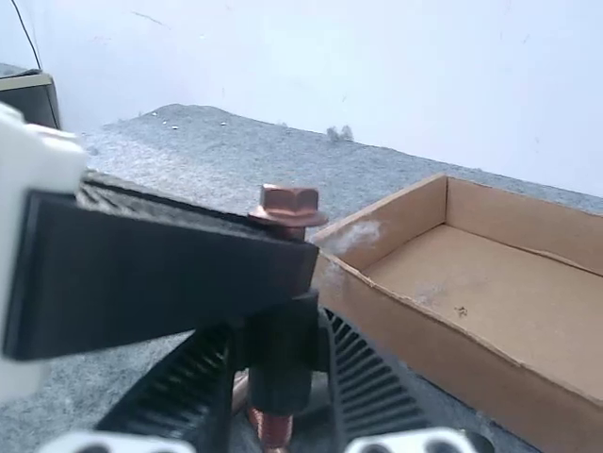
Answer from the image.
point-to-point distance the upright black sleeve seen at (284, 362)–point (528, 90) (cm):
37.1
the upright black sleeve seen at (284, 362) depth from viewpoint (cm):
11.4
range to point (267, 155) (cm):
49.1
